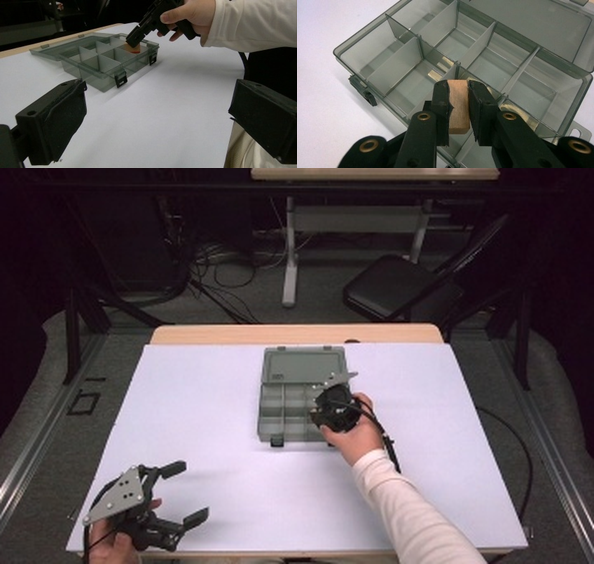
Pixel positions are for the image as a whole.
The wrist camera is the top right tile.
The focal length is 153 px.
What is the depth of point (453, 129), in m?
0.090
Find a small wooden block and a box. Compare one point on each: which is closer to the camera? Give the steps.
Small wooden block: pixel (459, 108), depth ≈ 9.4 cm
Box: pixel (412, 66), depth ≈ 17.4 cm
Compare the depths: 9.4 < 17.4
Answer: small wooden block
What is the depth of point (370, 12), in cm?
21.6
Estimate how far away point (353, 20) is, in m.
0.209
